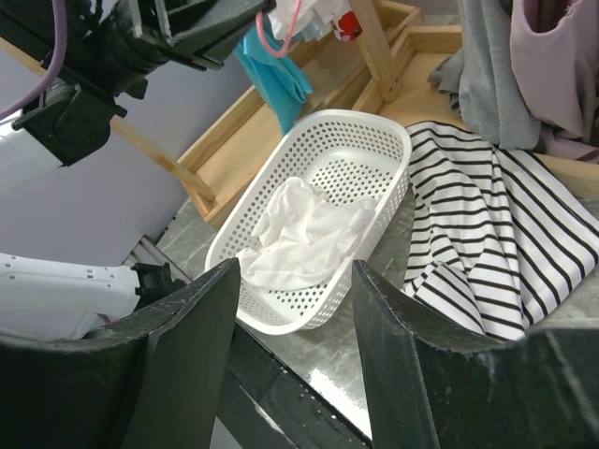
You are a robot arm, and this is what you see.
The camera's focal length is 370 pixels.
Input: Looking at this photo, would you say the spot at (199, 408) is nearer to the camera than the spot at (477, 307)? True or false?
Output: true
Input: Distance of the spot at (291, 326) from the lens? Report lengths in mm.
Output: approximately 462 mm
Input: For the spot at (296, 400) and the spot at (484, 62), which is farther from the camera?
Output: the spot at (296, 400)
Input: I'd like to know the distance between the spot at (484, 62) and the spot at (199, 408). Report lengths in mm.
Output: approximately 410 mm
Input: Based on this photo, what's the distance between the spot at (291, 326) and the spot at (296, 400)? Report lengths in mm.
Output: approximately 121 mm
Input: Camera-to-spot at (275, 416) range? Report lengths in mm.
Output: approximately 505 mm
